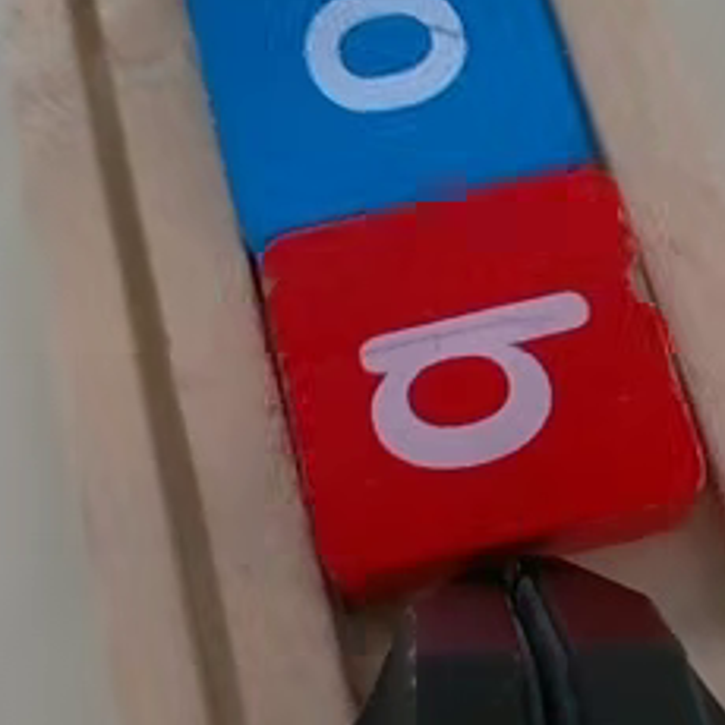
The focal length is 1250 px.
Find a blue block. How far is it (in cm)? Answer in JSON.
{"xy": [386, 70], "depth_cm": 10.7}
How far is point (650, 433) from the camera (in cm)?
9.5
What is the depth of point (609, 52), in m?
0.11
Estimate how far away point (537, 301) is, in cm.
9.9
